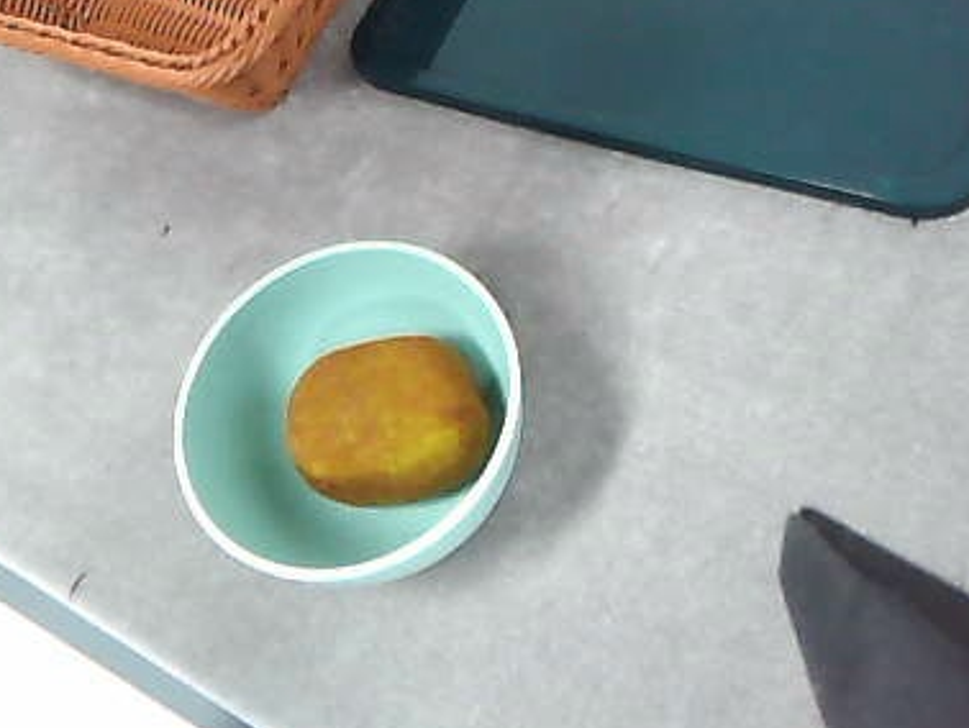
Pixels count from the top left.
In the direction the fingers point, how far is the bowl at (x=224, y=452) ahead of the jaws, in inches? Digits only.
9.8
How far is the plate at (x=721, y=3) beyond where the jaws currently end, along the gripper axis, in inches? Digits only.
14.5
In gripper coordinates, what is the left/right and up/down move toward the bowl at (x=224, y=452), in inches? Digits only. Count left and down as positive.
[+1.8, +5.3]
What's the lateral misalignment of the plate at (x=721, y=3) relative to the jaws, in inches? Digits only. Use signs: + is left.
-5.8
